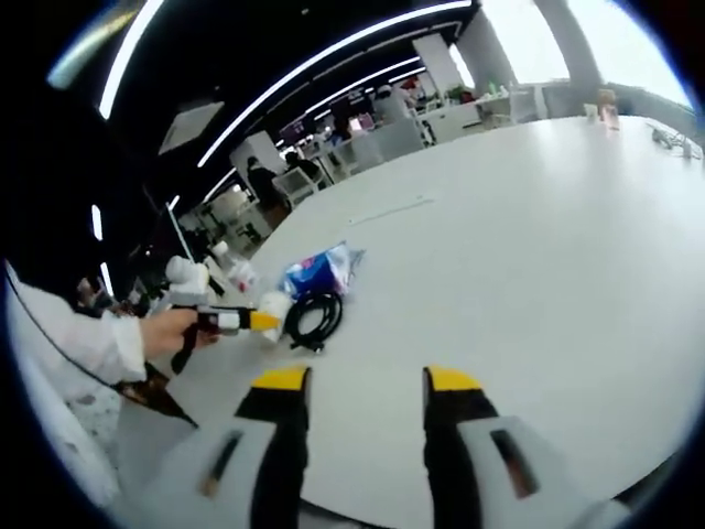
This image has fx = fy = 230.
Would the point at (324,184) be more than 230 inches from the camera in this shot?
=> no
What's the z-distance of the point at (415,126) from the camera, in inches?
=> That's 45.4 inches.
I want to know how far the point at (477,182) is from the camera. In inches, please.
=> 18.6 inches, roughly.
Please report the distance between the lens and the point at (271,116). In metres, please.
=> It's 4.999 metres away.
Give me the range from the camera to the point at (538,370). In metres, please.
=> Close to 0.151 metres.
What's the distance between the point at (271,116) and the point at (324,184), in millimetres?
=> About 3903 millimetres apart.
